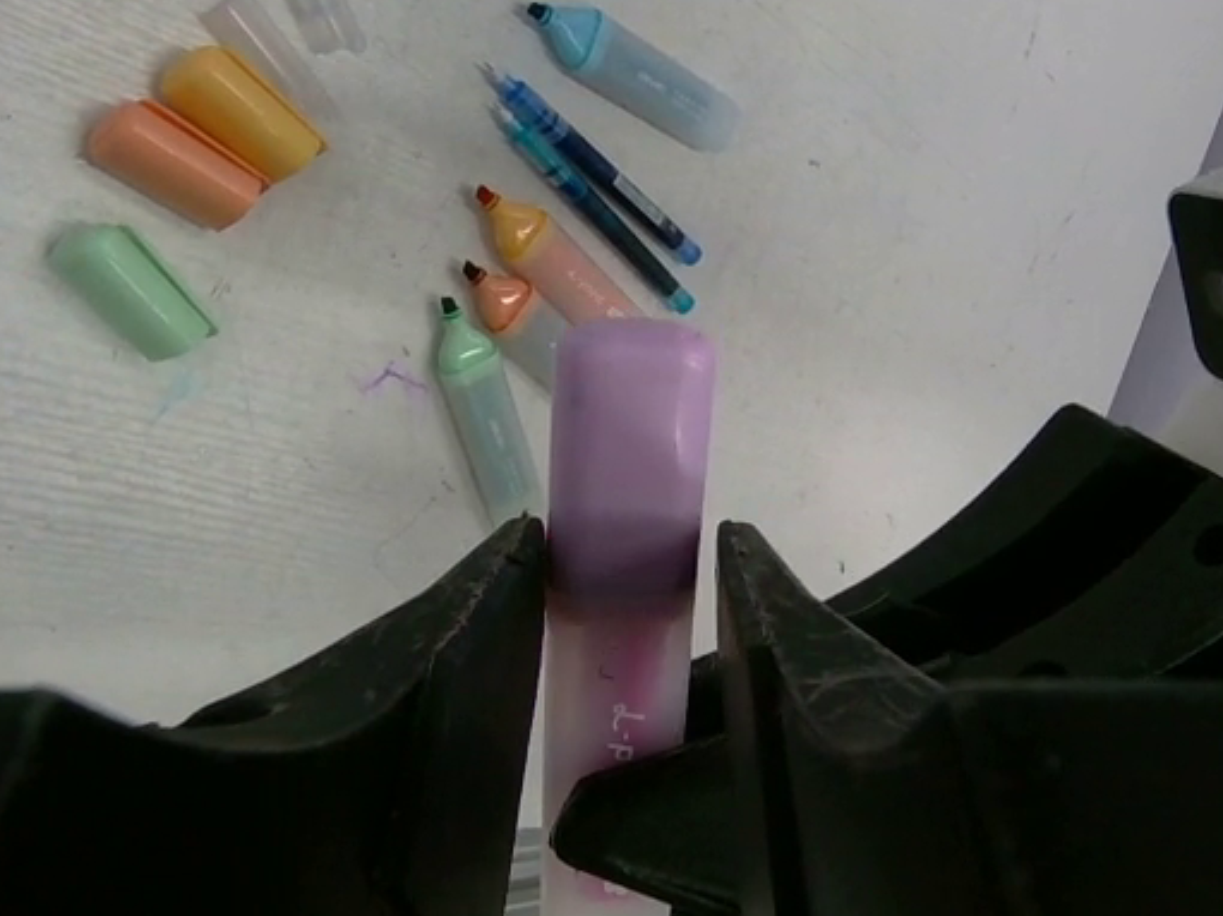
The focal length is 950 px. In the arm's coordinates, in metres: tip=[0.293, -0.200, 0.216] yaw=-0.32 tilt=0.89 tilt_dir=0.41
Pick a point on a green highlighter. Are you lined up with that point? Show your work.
Green highlighter: pixel (109, 262)
Where the gripper would land if lowered vertically: (629, 539)
Offset right in the picture ~ -0.028 m
Offset up in the picture ~ 0.025 m
Picture right, in the arm's axes = (cos(yaw), sin(yaw)) = (cos(-0.32), sin(-0.32)) = (0.949, -0.315)
Picture up, in the arm's axes = (-sin(yaw), cos(yaw)) = (0.315, 0.949)
Move = offset right * picture right + offset up * picture up = -0.028 * (0.949, -0.315) + 0.025 * (0.315, 0.949) = (-0.019, 0.033) m
New position = tip + move = (0.293, -0.200) + (-0.019, 0.033) = (0.274, -0.167) m
Length of the move = sqrt((-0.019)**2 + 0.033**2) = 0.038 m
Lined up (within 0.02 m)? 0.038 >= 0.02, so no
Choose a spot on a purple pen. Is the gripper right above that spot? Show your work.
Purple pen: pixel (636, 377)
Where the gripper would land if lowered vertically: (629, 539)
Offset right in the picture ~ -0.003 m
Offset up in the picture ~ 0.028 m
Picture right, in the arm's axes = (cos(yaw), sin(yaw)) = (cos(-0.32), sin(-0.32)) = (0.949, -0.315)
Picture up, in the arm's axes = (-sin(yaw), cos(yaw)) = (0.315, 0.949)
Move = offset right * picture right + offset up * picture up = -0.003 * (0.949, -0.315) + 0.028 * (0.315, 0.949) = (0.006, 0.028) m
New position = tip + move = (0.293, -0.200) + (0.006, 0.028) = (0.299, -0.172) m
Length of the move = sqrt(0.006**2 + 0.028**2) = 0.029 m
Lined up (within 0.02 m)? 0.029 >= 0.02, so no
